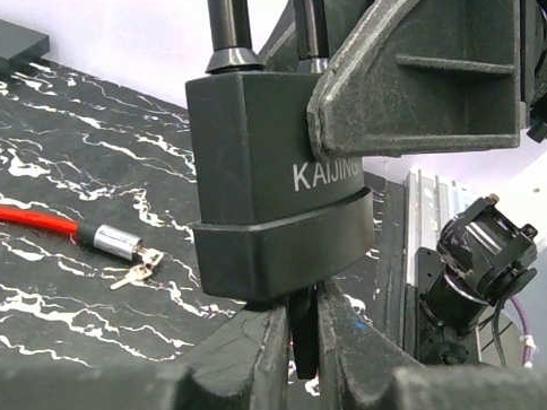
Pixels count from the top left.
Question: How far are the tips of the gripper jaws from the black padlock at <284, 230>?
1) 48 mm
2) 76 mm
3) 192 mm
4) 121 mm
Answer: 1) 48 mm

